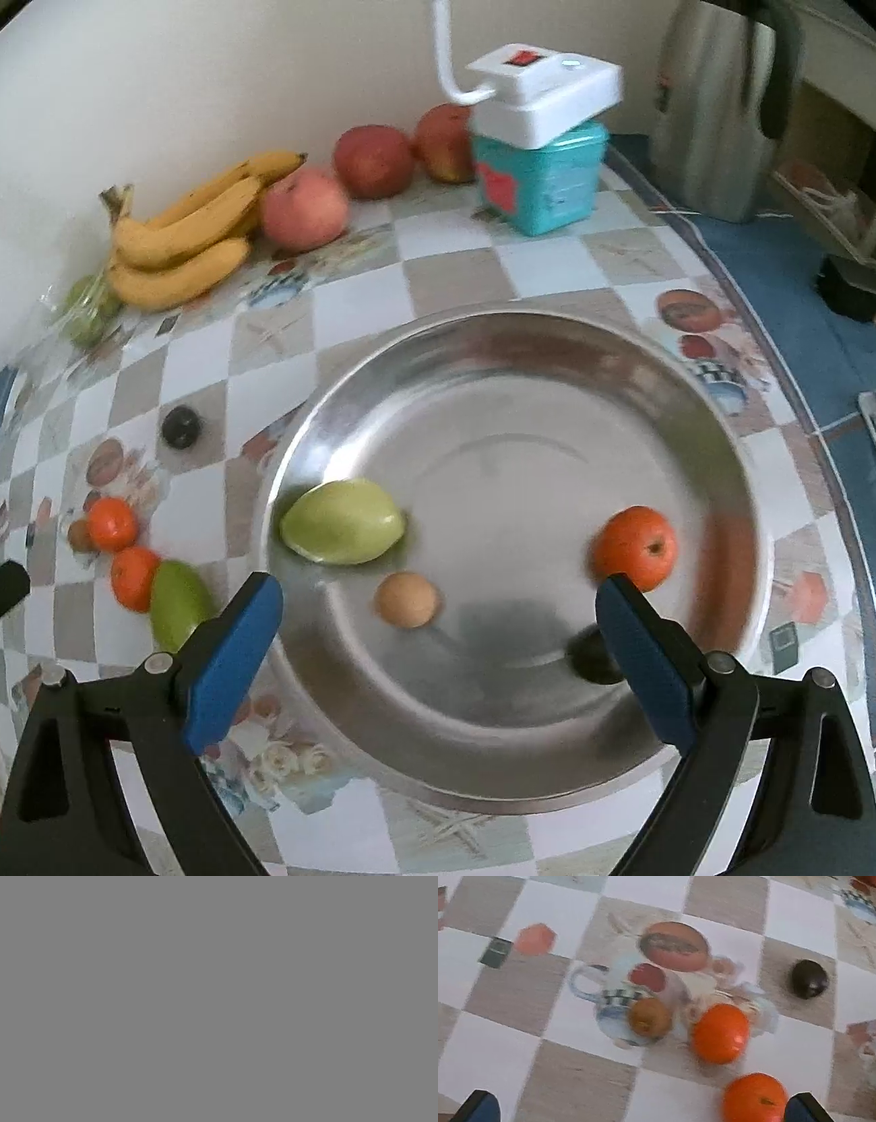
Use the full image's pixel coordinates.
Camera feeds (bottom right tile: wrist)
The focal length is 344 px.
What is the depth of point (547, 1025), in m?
0.224
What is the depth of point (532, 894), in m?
0.267
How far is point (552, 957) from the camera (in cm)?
24.5
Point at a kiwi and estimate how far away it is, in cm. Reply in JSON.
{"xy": [648, 1017], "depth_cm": 20.5}
